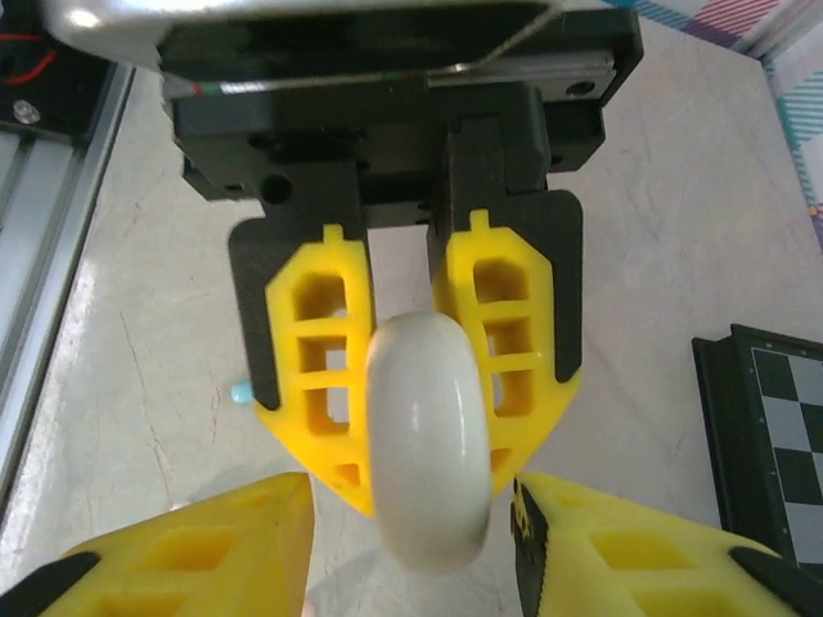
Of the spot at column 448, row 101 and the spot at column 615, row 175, the spot at column 448, row 101 is higher.
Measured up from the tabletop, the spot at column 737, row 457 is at 22 mm.
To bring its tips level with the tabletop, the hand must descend 232 mm.
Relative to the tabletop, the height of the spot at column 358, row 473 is 215 mm.
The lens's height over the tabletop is 325 mm.
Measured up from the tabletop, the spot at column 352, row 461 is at 219 mm.
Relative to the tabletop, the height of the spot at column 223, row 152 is 237 mm.
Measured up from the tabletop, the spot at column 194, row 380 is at 0 mm.
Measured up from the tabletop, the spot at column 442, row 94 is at 258 mm.
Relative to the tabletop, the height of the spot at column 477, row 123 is 258 mm.
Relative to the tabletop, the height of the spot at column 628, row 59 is 267 mm.
